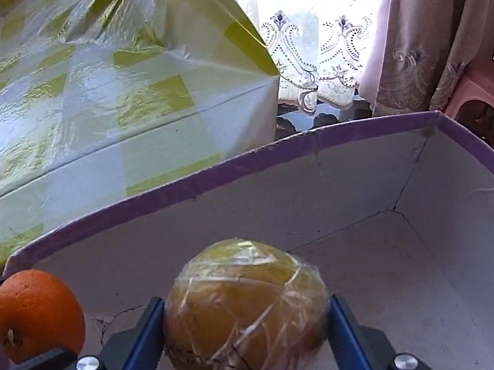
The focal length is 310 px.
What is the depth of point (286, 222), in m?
0.224
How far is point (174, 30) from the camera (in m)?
0.238
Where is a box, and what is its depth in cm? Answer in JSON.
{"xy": [478, 297], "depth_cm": 20.2}
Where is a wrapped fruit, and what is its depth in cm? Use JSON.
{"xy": [244, 322], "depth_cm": 9.1}
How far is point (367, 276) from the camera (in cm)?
24.3
